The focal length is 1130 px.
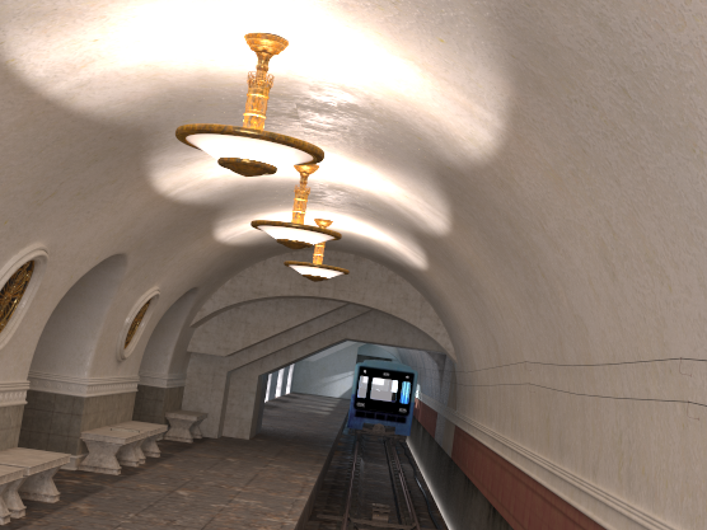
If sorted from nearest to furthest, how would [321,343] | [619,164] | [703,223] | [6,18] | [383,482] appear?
[703,223] < [619,164] < [6,18] < [321,343] < [383,482]

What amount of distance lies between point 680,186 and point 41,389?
11.9 m

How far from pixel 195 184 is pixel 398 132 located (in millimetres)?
4172

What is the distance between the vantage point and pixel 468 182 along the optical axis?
373 inches

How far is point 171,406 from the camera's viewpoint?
72.7 feet

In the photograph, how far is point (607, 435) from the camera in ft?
27.3

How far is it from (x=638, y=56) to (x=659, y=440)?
3.03m

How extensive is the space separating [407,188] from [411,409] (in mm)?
27169

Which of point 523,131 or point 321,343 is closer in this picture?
point 523,131

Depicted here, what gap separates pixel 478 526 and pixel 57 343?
6.74m

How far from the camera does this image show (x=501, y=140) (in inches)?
295

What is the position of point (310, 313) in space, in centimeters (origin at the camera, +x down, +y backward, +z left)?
(97, -2284, 85)

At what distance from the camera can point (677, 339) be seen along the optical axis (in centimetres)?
611

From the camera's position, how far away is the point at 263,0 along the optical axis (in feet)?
22.6

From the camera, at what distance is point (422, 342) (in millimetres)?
24318

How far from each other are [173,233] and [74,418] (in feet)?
9.30

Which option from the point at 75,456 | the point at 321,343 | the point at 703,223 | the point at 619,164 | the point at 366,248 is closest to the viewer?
the point at 703,223

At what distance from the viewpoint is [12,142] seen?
8618 millimetres

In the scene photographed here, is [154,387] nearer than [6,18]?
No

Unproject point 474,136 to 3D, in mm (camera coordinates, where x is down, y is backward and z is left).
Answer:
(-911, -7957, -862)

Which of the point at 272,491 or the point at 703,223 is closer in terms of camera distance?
the point at 703,223

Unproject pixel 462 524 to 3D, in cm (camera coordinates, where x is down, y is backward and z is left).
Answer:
(450, -1953, -189)

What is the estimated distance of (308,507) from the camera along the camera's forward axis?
16.0 metres
